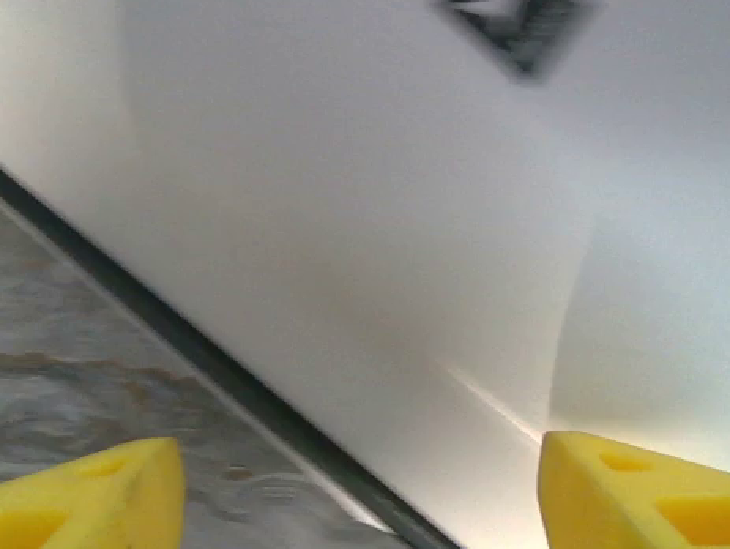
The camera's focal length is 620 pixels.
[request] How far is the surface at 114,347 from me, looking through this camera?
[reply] 26.4 cm
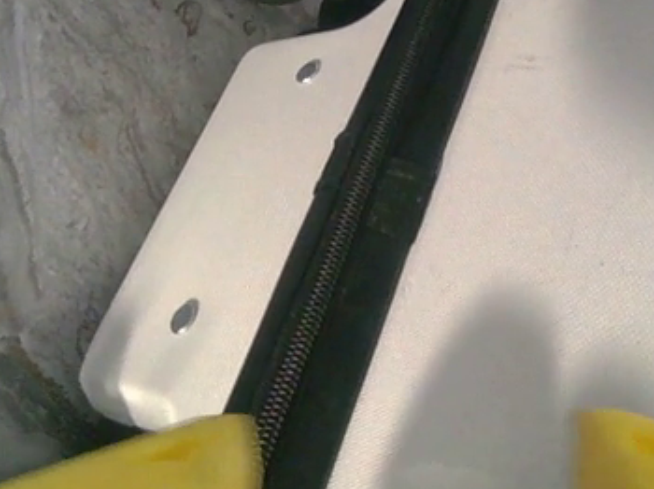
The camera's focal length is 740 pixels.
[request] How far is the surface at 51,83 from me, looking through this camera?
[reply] 27.0 cm
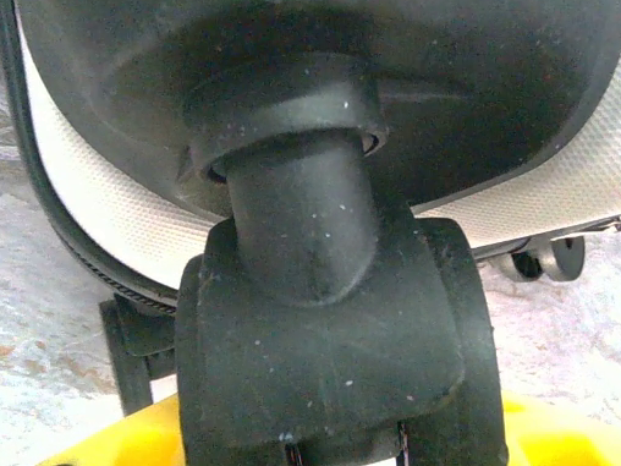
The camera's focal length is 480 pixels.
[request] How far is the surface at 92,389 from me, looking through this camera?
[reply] 23.7 cm
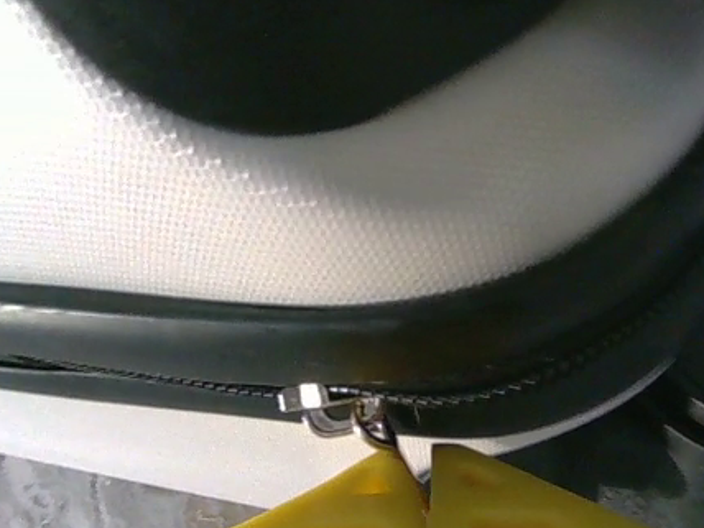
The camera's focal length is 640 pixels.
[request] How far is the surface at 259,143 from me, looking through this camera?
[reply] 6.2 cm
